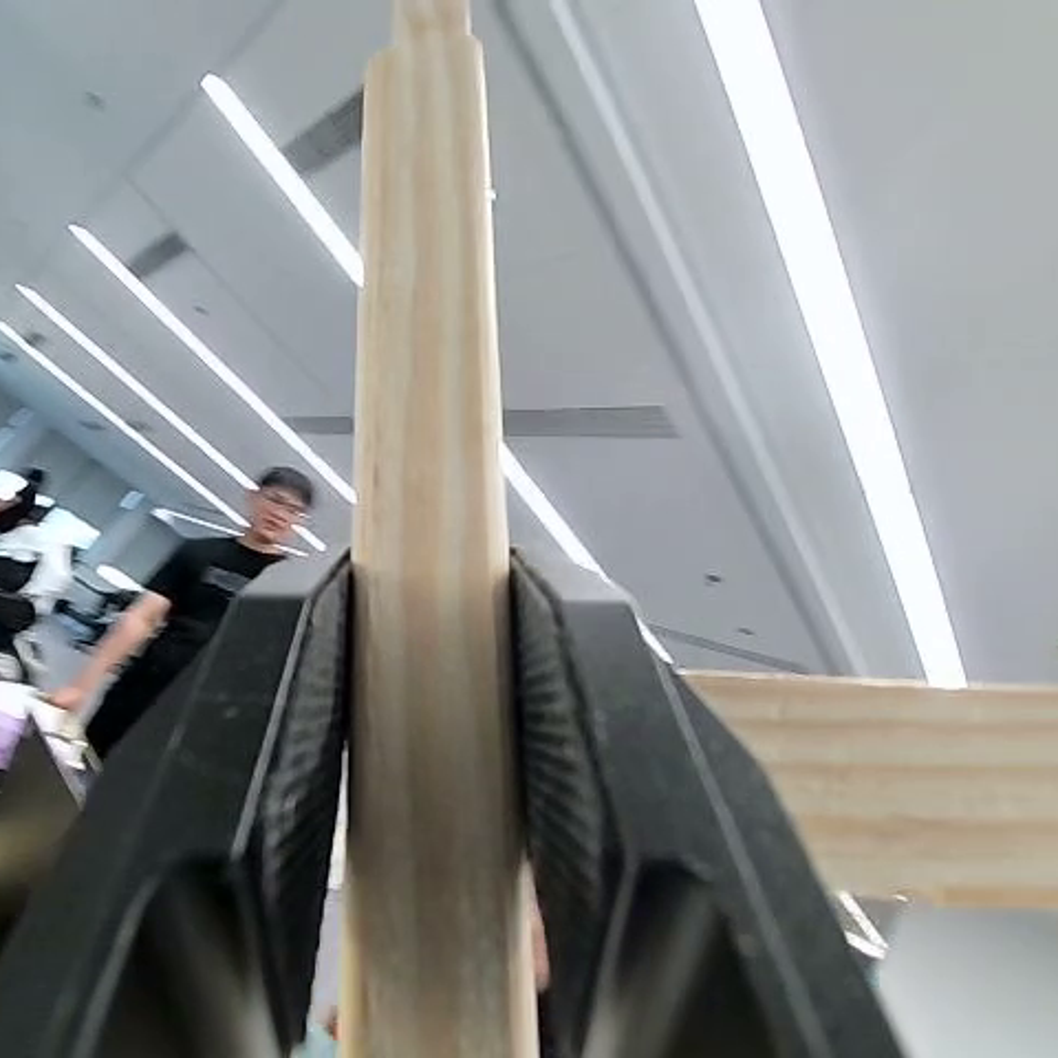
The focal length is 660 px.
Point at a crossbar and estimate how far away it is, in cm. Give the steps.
Location: (924, 790)
Edge pixels: (912, 895), (921, 683)
Apparent size = √((921 - 912)² + (895 - 683)²) = 212 px
Real size ≈ 3.2 cm
Depth = focal length × real size / apparent size = 660 × 3.2 / 212 = 10.0 cm
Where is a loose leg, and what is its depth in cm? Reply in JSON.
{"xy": [433, 331], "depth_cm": 10.6}
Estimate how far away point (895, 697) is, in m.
0.109
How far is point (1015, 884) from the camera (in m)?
0.100
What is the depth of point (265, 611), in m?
0.077
